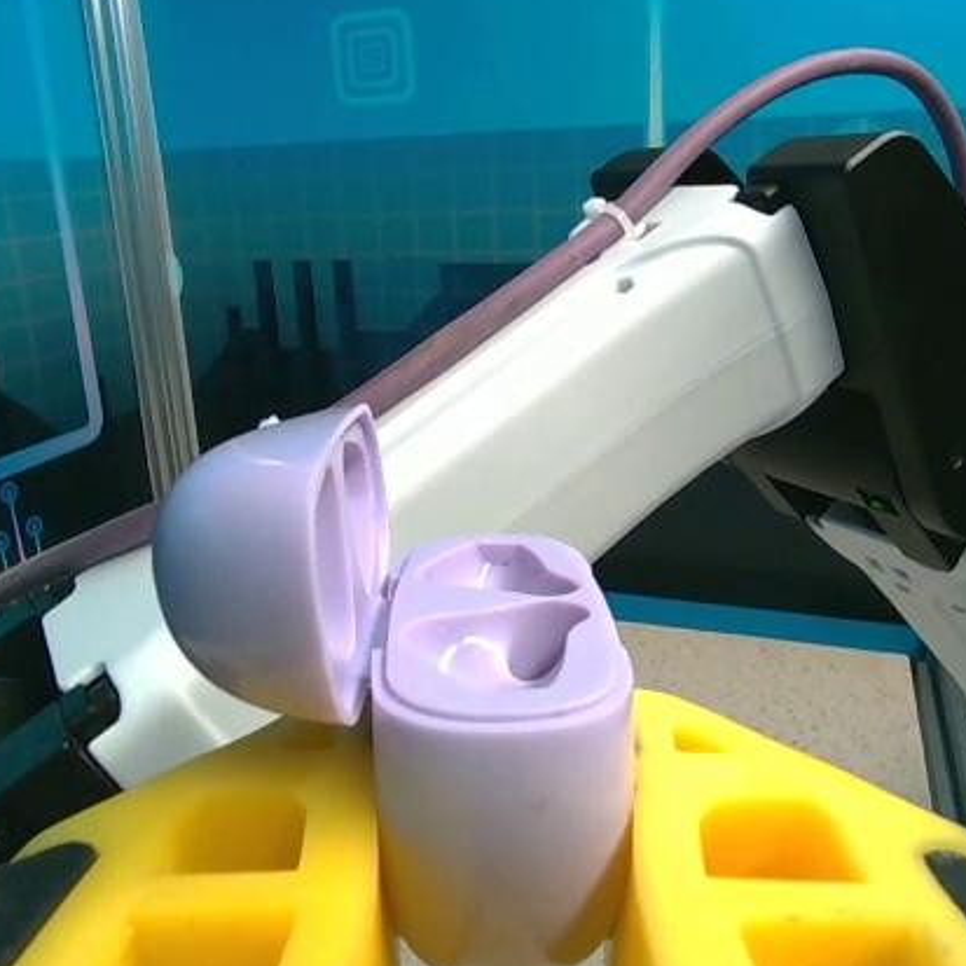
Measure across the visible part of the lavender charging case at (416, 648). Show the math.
Actual size: about 4.5 cm
Edges: (252, 433), (616, 908)
Size in pixels = sqrt((616 - 252)^2 + (908 - 433)^2) = 598 px
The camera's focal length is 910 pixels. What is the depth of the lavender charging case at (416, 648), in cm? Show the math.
Distance = focal length * actual size / size in pixels = 910 * 4.5 / 598 = 6.8 cm
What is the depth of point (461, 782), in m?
0.061
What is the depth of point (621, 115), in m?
0.728
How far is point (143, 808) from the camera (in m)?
0.067
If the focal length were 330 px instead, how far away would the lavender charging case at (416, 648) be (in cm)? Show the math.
Distance = focal length * actual size / size in pixels = 330 * 4.5 / 598 = 2.5 cm
